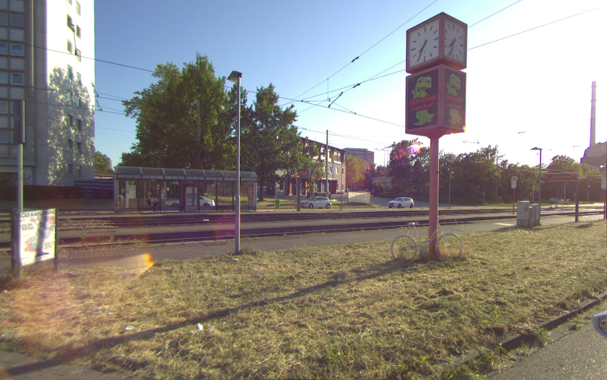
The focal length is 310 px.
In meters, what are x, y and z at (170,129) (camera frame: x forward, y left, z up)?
(34.88, 15.13, 6.73)

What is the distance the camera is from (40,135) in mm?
33562

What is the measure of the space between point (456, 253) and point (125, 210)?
19841 millimetres

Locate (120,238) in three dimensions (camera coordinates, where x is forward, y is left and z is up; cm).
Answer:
(1051, 626, -149)

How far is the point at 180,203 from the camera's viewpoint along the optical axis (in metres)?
23.4

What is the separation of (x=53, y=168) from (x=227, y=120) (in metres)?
20.0

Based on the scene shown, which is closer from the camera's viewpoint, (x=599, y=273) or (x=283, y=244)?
(x=599, y=273)

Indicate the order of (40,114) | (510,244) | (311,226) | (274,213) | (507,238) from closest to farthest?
(510,244) → (507,238) → (311,226) → (274,213) → (40,114)

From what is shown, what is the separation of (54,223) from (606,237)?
16.1 m

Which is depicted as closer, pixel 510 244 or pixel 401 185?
pixel 510 244

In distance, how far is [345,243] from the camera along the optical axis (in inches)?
365

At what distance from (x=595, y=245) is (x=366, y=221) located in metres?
9.81

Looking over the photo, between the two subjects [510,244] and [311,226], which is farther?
[311,226]

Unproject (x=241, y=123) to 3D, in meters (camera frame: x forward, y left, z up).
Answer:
(37.52, 7.73, 7.96)

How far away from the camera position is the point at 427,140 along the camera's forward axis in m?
7.38

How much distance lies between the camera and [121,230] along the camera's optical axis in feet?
36.0

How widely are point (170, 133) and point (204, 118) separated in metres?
4.41

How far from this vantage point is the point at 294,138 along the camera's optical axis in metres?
38.2

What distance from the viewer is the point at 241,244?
9.21 metres

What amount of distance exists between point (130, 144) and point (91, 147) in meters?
7.35

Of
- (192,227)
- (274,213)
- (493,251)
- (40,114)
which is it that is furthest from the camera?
(40,114)

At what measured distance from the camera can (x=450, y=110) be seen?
7.04 meters

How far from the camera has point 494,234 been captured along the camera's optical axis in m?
11.9
